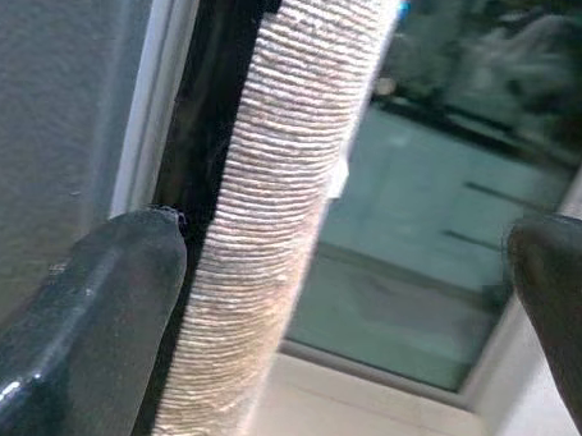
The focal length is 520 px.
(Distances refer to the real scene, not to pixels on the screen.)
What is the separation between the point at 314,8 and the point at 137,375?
0.073 metres

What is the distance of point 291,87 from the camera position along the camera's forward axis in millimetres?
105

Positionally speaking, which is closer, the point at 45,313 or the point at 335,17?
the point at 45,313

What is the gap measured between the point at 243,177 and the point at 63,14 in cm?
4.8

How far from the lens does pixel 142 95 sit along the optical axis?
104mm

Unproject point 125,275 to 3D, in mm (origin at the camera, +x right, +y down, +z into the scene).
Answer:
(-23, 8, 74)

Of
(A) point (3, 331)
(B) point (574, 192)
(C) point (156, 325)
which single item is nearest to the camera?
(A) point (3, 331)

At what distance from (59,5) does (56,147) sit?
0.029 metres

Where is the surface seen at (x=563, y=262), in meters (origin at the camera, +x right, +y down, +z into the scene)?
(0.043, 0.007, 0.081)

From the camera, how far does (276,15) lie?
98 mm

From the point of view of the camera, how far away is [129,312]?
74mm

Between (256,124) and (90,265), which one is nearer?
(90,265)

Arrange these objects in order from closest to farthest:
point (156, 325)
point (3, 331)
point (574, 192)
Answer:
1. point (3, 331)
2. point (156, 325)
3. point (574, 192)

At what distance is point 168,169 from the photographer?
0.110 metres

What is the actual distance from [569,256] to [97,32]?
0.307 ft

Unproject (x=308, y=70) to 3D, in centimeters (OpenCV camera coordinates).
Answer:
(0.4, -3.0, 10.4)

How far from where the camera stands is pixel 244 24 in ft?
0.321

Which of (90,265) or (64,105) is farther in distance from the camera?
(64,105)

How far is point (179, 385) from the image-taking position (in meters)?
0.124

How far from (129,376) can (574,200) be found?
1316 mm

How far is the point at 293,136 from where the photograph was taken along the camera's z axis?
0.110m

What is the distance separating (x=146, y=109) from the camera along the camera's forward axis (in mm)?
106
